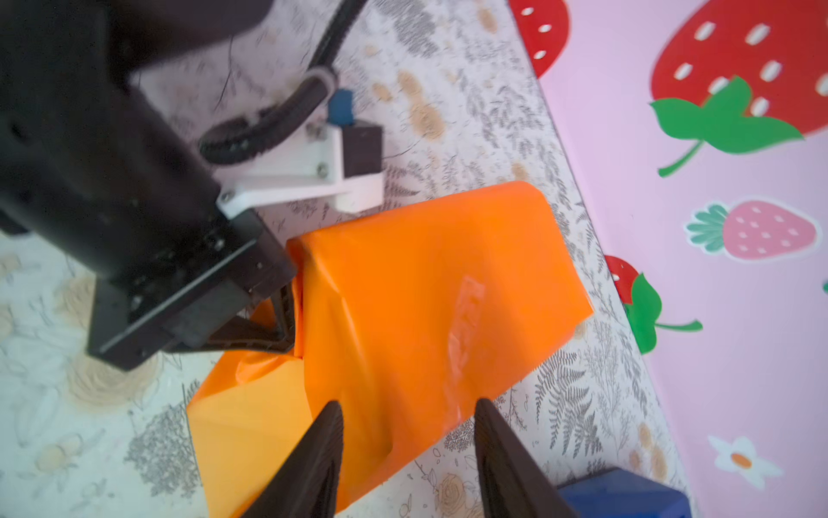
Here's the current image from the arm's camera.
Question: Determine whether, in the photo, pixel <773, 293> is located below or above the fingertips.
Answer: above

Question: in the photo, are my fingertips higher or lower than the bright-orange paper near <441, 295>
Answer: lower

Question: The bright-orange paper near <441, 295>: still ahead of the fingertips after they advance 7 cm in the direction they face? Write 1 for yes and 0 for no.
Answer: 1

